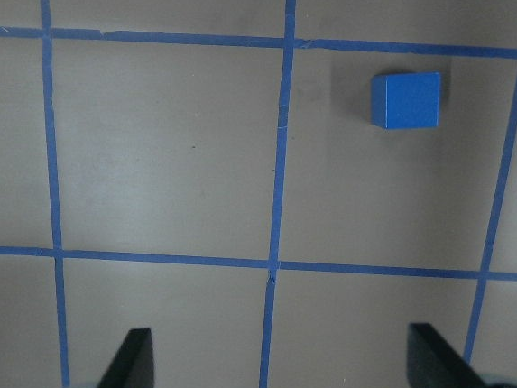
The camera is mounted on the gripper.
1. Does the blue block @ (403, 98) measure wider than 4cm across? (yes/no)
Yes.
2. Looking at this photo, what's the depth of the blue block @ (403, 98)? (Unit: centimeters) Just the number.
37.8
